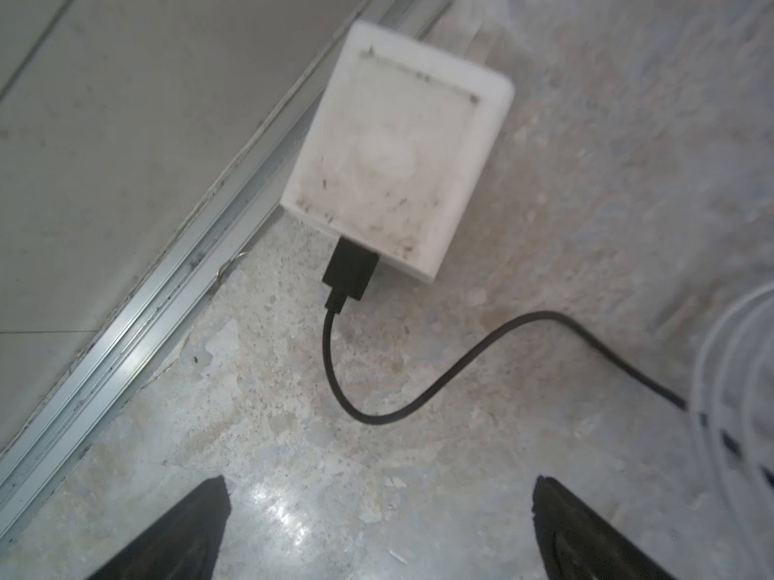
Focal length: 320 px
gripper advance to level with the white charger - 4.3 cm
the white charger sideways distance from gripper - right: 0.7 cm
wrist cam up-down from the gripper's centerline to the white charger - up: 8.4 cm
